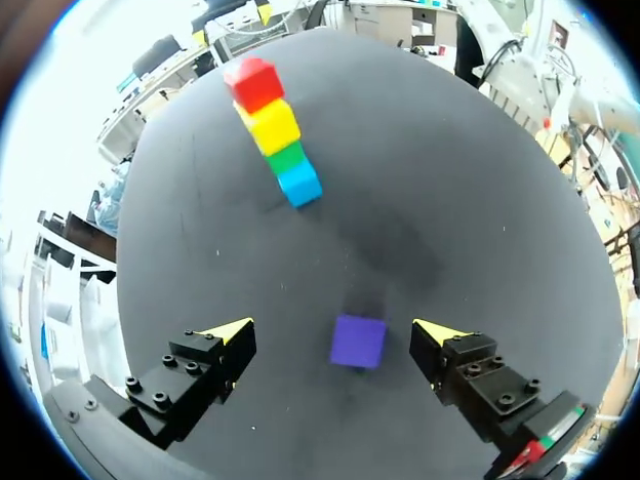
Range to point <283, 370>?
Point <283, 370> sits 15 centimeters from the camera.

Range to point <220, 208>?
Point <220, 208> sits 22 centimeters from the camera.

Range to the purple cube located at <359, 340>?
The purple cube located at <359, 340> sits 12 centimeters from the camera.

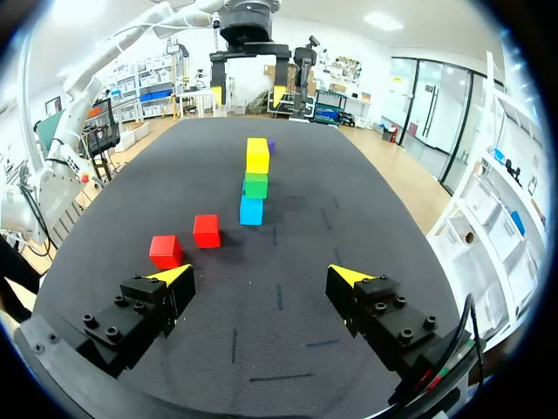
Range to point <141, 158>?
Point <141, 158> sits 40 centimeters from the camera.

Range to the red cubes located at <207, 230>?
The red cubes located at <207, 230> sits 21 centimeters from the camera.

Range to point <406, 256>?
Point <406, 256> sits 22 centimeters from the camera.

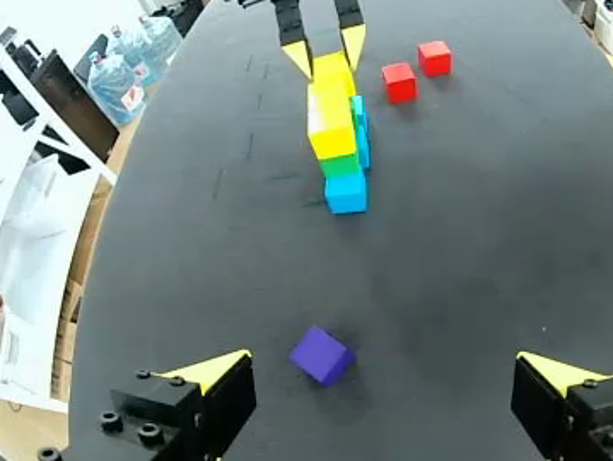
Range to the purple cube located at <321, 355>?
The purple cube located at <321, 355> sits 24 centimeters from the camera.

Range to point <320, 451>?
Point <320, 451> sits 23 centimeters from the camera.

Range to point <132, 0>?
Point <132, 0> sits 225 centimeters from the camera.

